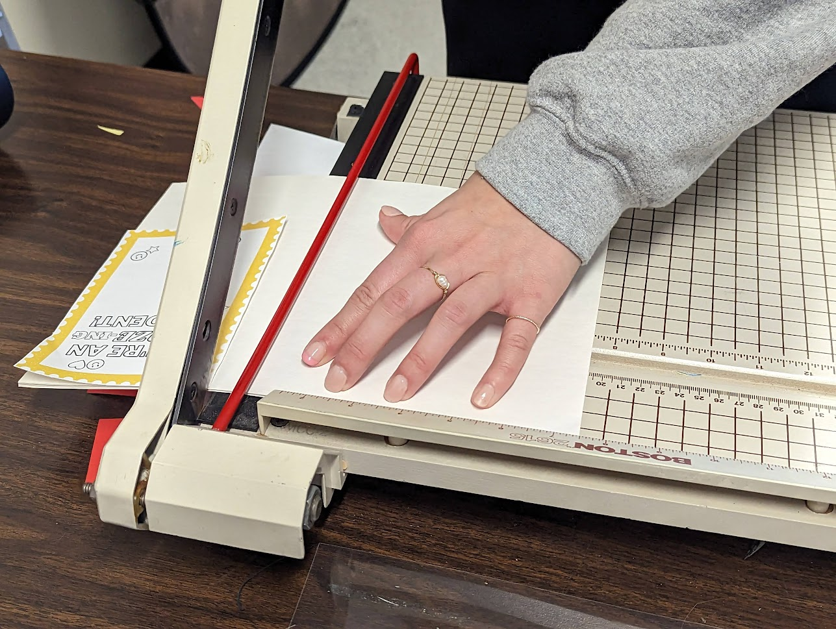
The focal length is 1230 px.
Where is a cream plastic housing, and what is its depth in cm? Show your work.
Location: (236, 489)
Edge pixels: (148, 483), (340, 487)
Size in pixels = sqrt((340 - 148)**2 + (487 - 483)**2) = 192 px
Real size ~ 10.0 cm
Distance from the camera = focal length * real size / size in pixels = 1230 * 10.0 / 192 = 64.1 cm
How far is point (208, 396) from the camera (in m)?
0.71
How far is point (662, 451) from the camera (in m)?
0.66
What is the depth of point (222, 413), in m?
0.69
